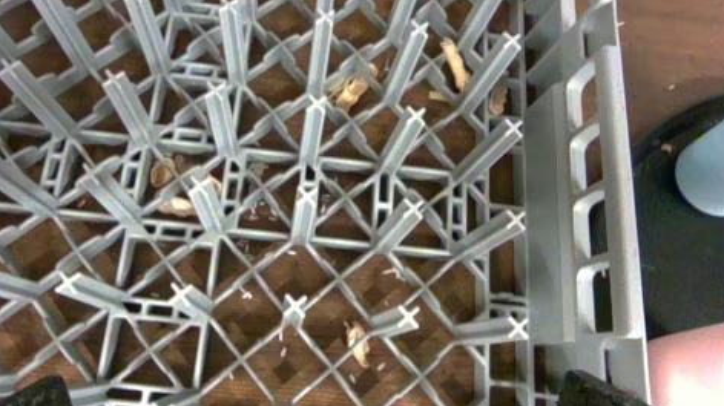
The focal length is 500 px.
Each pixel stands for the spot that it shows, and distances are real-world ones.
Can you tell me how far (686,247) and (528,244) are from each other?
125 mm

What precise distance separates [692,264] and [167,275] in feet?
1.178

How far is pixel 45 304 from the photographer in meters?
0.281

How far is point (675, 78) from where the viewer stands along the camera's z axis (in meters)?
0.419

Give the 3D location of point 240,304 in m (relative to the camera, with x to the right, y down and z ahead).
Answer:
(-0.078, 0.064, 0.308)

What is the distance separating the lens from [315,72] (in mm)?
324

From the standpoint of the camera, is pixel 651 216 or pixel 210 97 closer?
pixel 210 97

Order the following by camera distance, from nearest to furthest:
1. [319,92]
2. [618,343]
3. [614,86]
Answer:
[618,343], [614,86], [319,92]

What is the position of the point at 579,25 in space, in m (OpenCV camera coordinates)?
(0.131, -0.108, 0.319)

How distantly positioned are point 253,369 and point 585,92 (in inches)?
10.53

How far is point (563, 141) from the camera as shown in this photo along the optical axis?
1.039 feet

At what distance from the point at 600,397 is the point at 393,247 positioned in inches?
8.76

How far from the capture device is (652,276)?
1.180 feet

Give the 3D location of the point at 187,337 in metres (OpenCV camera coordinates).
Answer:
(-0.106, 0.082, 0.292)

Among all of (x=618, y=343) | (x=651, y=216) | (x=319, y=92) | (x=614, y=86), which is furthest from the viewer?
(x=651, y=216)

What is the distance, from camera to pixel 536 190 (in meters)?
0.341

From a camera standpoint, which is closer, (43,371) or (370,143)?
(43,371)

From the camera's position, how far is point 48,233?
0.974 feet

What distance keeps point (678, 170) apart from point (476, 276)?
17.4 cm

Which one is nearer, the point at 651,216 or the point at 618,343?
the point at 618,343

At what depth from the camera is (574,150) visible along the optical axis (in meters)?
0.309

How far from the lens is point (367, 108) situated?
36.1 centimetres

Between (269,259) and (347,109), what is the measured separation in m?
0.123
